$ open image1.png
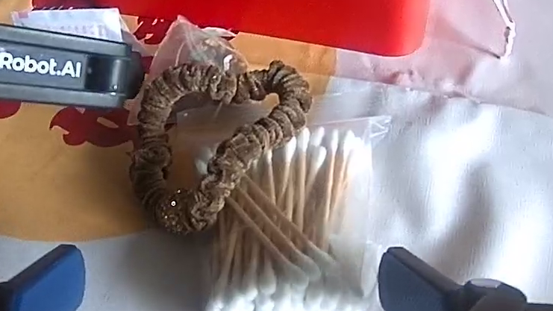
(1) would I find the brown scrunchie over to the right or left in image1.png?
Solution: Left.
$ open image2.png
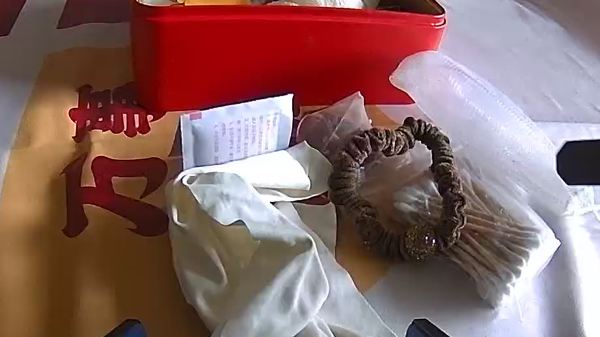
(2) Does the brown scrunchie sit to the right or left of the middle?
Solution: Right.
